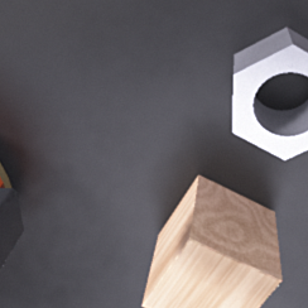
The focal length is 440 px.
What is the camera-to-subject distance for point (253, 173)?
18.7 centimetres

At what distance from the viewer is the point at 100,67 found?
17.3cm

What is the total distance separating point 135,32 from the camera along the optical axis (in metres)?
0.163

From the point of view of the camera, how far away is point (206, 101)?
6.81 inches
